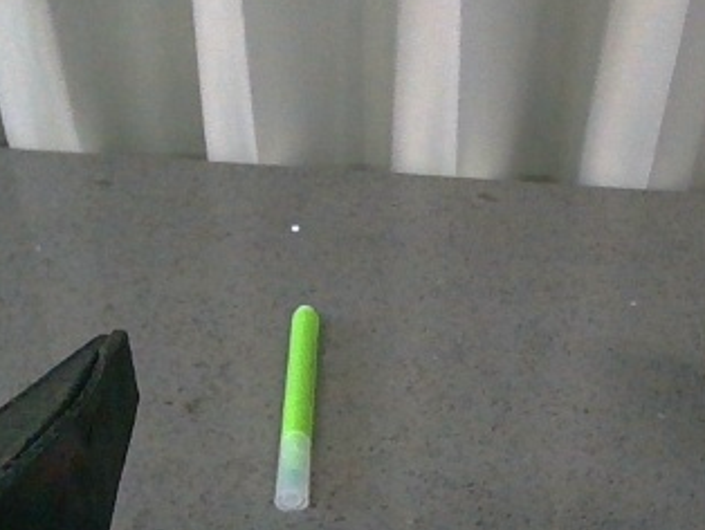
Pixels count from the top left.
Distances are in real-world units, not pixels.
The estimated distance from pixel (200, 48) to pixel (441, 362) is 0.292 m.
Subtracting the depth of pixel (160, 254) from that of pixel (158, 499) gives -0.156 m.
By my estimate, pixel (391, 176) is 0.677 m from the camera.
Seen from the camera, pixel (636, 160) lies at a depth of 0.654 m.
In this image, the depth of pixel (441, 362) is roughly 0.513 m.
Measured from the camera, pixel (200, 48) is 0.638 m away.
